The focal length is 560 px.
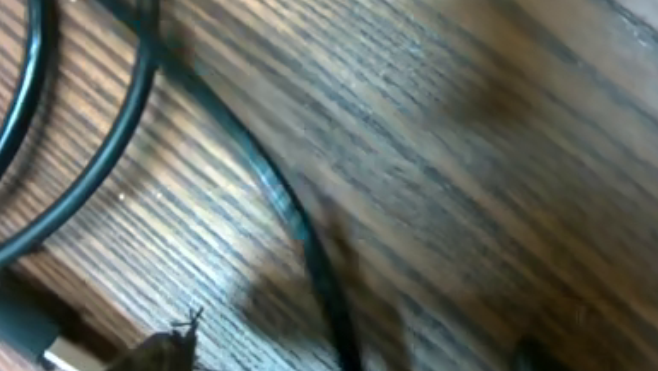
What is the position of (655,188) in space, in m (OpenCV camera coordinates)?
(0.052, 0.001, 0.085)

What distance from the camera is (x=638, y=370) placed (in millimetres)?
91

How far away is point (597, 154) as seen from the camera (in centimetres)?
8.7

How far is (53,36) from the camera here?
11.3 cm

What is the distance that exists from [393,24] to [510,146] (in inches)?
1.11

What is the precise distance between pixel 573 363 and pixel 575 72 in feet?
0.162

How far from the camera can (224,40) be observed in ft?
0.335

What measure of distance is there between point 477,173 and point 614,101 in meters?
0.024

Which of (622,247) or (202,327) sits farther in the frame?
(202,327)

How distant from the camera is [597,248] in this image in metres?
0.089

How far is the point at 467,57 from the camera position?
9.0 cm

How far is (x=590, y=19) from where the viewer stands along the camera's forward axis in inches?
3.27

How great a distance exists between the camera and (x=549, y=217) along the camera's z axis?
0.298 feet

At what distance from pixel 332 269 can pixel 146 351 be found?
35 mm

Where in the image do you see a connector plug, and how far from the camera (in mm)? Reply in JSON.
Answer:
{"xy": [69, 353], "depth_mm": 128}

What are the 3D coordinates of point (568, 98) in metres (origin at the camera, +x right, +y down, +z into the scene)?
(0.038, -0.014, 0.086)
